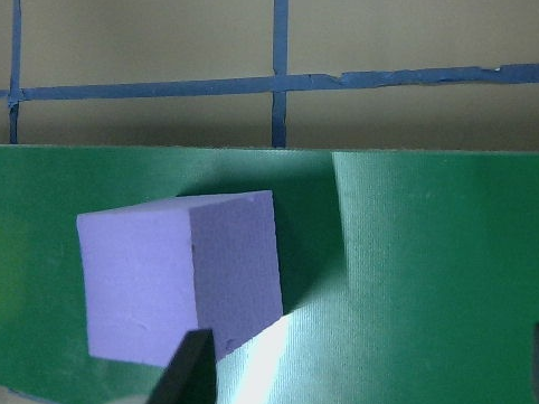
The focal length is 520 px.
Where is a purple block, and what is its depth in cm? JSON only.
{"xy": [175, 266], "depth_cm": 20.0}
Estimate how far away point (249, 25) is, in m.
0.333
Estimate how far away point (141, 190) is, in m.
0.279
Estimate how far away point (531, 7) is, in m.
0.267
